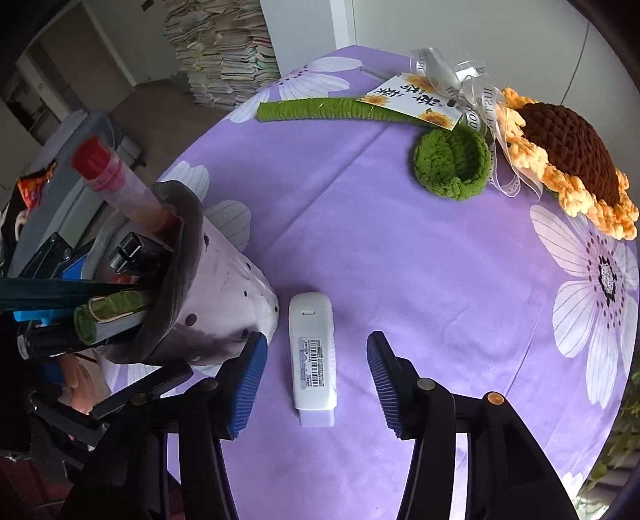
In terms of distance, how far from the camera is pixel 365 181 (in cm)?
18.0

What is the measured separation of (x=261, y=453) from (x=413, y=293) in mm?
144

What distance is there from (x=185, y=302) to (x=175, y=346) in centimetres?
2.2

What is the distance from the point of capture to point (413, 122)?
0.593 ft

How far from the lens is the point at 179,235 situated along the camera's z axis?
67mm

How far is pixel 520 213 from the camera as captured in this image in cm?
15.4

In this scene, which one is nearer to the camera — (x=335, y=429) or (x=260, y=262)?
(x=335, y=429)

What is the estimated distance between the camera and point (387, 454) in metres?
0.116

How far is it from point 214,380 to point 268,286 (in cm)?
7.1

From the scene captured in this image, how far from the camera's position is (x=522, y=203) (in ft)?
0.514

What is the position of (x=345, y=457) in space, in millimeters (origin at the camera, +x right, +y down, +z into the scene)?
(16, 112, 119)

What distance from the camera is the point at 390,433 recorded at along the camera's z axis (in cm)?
12.1

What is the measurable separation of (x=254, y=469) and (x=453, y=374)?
143 millimetres

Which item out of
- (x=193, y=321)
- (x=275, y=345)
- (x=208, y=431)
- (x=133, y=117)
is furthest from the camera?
(x=133, y=117)

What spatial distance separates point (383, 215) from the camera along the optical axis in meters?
0.168

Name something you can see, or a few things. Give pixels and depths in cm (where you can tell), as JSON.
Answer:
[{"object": "crochet sunflower", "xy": [567, 147]}, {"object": "ribboned tag", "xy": [416, 100], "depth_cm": 16.9}, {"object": "purple flowered tablecloth", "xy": [400, 260], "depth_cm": 15.6}, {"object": "holder", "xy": [216, 296], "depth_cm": 8.6}]

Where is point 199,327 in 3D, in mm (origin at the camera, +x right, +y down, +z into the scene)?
(-44, 20, 81)

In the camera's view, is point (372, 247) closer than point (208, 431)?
No
